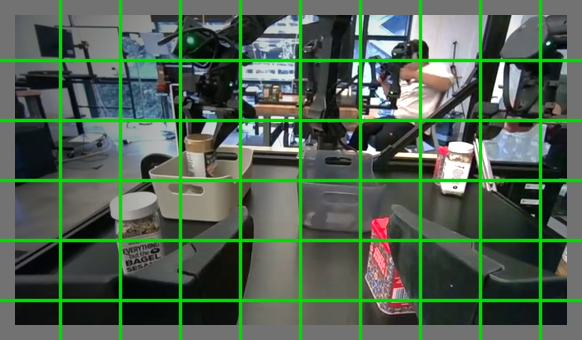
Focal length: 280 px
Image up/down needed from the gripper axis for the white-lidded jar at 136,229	Down.
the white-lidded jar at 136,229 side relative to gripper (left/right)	Left.
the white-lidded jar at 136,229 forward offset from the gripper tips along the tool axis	19.3 centimetres.
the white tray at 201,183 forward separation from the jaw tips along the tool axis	33.5 centimetres.
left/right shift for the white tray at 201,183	Left 16.5 centimetres.
